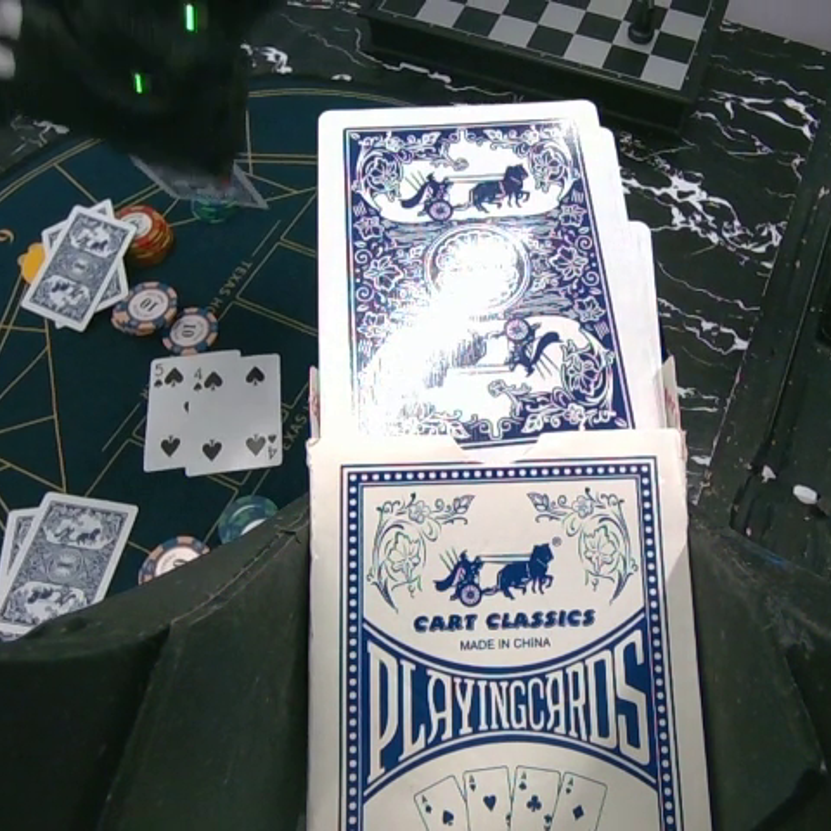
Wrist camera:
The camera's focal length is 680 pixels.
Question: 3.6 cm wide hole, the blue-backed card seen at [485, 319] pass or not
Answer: No

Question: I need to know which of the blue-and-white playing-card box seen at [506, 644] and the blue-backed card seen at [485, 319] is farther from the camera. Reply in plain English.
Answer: It would be the blue-backed card.

